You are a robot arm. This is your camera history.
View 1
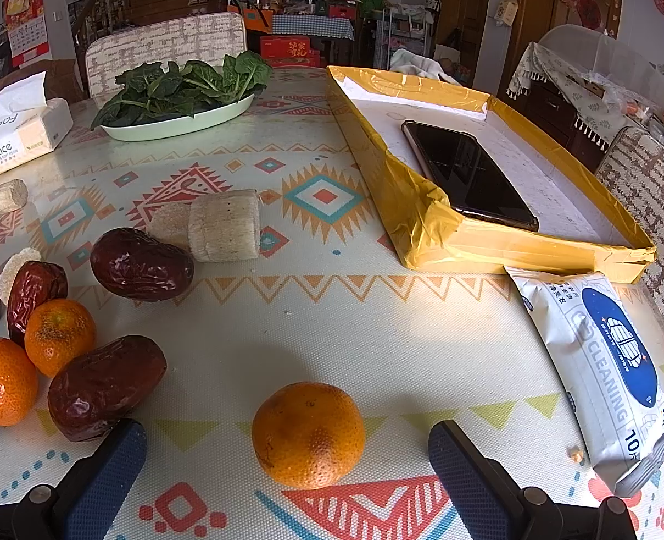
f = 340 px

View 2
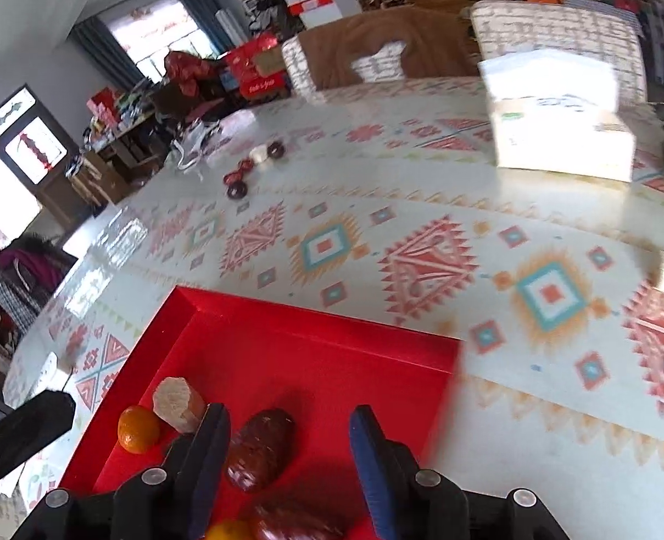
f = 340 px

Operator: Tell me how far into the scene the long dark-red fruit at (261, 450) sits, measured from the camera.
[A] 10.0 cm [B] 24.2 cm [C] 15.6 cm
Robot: [C]
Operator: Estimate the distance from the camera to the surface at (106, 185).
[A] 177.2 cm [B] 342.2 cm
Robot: [B]
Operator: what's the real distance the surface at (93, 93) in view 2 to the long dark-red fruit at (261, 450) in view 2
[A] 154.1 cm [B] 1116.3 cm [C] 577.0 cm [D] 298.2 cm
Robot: [C]
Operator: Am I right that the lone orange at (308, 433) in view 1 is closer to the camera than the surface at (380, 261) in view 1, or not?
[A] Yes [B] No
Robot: [A]
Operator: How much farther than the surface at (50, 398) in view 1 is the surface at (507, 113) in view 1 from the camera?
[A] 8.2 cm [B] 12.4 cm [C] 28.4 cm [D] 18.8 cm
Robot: [C]
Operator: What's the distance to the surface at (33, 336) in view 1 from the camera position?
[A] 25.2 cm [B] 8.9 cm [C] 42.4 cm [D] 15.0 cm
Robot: [B]
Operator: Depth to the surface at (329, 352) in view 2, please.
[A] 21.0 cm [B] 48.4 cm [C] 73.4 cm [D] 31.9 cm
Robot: [A]
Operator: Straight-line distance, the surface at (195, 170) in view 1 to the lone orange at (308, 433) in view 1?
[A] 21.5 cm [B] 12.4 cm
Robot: [A]
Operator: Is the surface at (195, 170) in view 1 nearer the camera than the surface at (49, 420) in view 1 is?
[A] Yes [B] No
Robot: [B]
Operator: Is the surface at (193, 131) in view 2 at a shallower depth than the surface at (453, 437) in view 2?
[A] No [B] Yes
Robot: [A]
